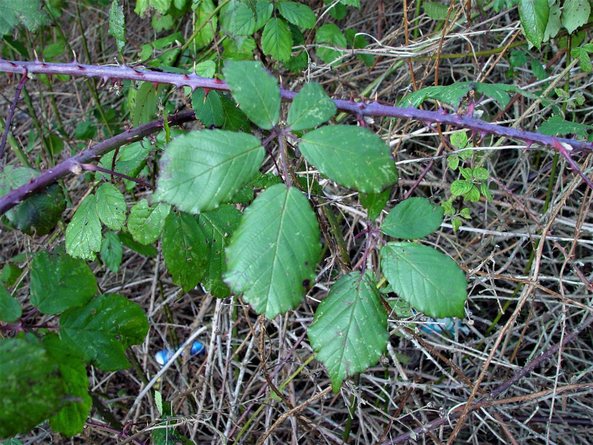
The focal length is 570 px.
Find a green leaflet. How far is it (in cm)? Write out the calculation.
Pixel: (274, 251)
Endpoints: (261, 313), (287, 189)
Apparent span = √((287 - 261)² + (313 - 189)²) = 127 px
Actual span ≈ 7.1 cm
Depth = focal length · actual span / apparent span = 570 · 7.1 / 127 = 31.9 cm
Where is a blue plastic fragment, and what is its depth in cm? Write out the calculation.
Pixel: (169, 353)
Endpoints: (154, 358), (204, 346)
Apparent span = √((204 - 154)² + (358 - 346)²) = 51 px
Actual span ≈ 5.7 cm
Depth = focal length · actual span / apparent span = 570 · 5.7 / 51 = 63.7 cm
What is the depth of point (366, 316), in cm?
33.5
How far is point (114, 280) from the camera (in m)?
0.71
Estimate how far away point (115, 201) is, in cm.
38.6
